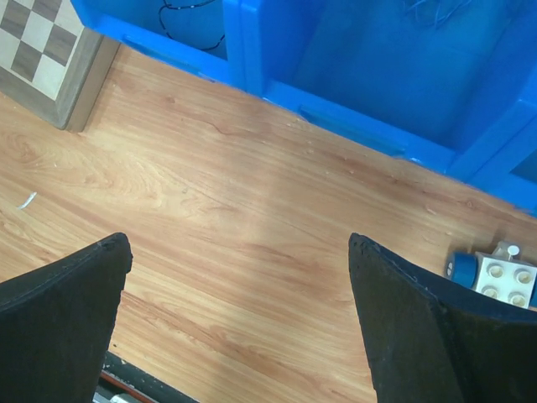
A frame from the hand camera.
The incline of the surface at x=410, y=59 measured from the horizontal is 0 deg.
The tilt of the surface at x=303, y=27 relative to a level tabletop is 89 deg.
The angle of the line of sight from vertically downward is 15 deg.
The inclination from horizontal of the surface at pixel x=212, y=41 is 2 deg.
